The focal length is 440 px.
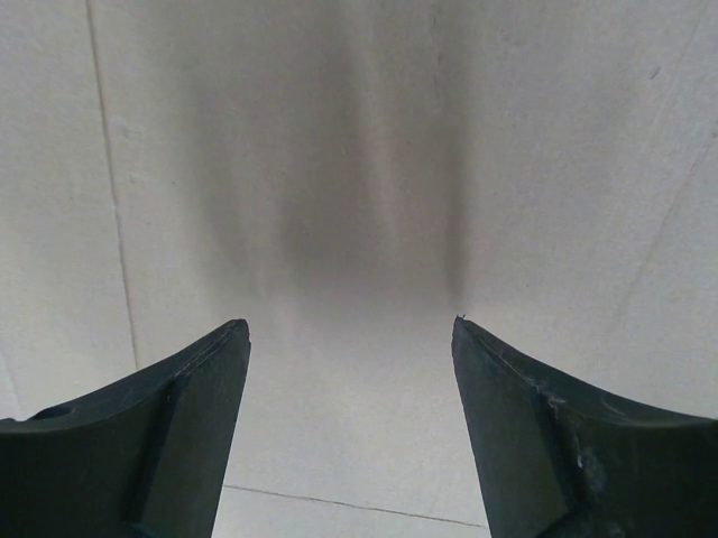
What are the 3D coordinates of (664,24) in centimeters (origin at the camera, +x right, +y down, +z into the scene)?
(8.2, -6.6, 11.5)

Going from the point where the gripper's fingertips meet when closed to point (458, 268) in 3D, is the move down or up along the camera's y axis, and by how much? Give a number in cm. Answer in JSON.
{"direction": "up", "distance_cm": 2.0}

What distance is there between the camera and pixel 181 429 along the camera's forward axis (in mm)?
93

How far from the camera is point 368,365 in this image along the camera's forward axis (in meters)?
0.178

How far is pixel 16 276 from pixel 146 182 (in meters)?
0.074

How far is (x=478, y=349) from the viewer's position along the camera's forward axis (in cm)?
11.9

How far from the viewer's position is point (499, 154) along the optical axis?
0.135 m

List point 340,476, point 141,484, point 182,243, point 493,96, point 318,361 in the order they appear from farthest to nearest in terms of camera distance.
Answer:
point 340,476, point 318,361, point 182,243, point 493,96, point 141,484

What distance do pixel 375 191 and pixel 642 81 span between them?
8.1 centimetres

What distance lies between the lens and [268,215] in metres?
0.150

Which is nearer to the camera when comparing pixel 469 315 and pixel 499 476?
pixel 499 476

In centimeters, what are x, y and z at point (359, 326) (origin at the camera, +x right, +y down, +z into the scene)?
(0.3, 2.0, 17.0)

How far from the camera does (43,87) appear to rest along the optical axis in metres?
0.136

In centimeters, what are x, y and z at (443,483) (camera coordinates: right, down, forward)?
(4.3, 10.0, 21.0)

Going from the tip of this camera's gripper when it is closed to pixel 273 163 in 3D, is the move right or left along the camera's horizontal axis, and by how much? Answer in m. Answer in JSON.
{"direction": "left", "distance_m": 0.023}

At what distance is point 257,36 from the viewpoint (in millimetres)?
124

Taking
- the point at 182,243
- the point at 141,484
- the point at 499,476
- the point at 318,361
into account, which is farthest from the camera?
the point at 318,361

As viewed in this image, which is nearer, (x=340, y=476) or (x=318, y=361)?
(x=318, y=361)

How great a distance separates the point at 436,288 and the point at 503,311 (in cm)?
2.6

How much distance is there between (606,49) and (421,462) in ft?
0.574

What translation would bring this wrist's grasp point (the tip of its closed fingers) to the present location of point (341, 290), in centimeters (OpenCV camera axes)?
(-0.2, -1.2, 1.3)

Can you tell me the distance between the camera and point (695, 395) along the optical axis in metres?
0.173

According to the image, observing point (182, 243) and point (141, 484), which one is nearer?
point (141, 484)

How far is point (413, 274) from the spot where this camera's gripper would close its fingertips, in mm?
31

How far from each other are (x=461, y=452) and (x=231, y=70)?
17.9 centimetres

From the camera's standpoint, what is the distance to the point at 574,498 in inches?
2.65

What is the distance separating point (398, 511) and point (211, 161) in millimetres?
189
